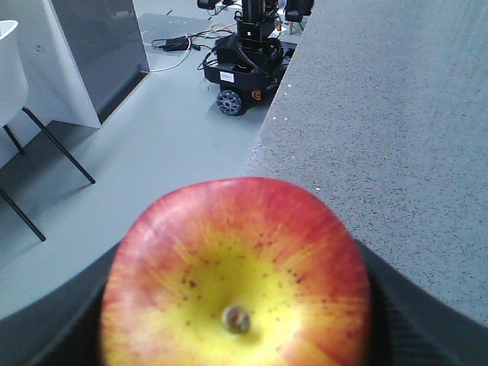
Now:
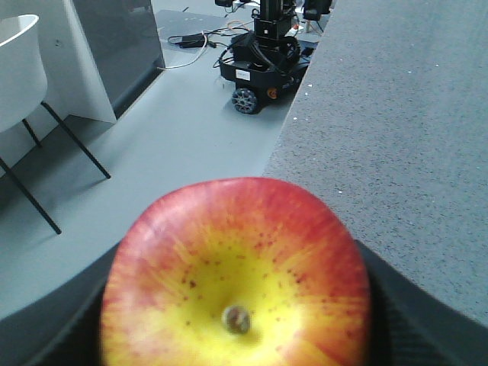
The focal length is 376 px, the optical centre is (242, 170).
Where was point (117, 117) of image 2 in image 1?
[101, 122]
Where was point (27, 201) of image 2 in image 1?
[10, 208]
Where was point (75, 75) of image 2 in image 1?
[57, 80]
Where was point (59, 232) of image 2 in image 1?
[43, 239]
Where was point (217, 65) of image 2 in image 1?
[201, 68]
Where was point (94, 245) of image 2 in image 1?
[79, 251]
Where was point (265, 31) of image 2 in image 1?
[248, 33]
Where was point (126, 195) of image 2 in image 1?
[111, 200]
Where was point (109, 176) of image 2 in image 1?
[94, 181]
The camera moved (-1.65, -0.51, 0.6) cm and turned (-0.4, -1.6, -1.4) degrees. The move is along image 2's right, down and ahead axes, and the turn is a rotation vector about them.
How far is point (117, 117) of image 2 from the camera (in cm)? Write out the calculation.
In image 1: (101, 122)
Lens distortion: small
Corrected for the turn = (101, 122) rotated by (0.4, 1.6, 1.4) degrees = (114, 117)
Parallax in x = 114 - 117 = -3 px, too small to triangulate
Estimated depth ~ 220.4 cm
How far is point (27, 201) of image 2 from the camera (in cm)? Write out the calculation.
In image 1: (10, 208)
Lens distortion: small
Corrected for the turn = (10, 208) rotated by (0.4, 1.6, 1.4) degrees = (24, 199)
Parallax in x = 24 - 27 = -3 px, too small to triangulate
Estimated depth ~ 178.7 cm
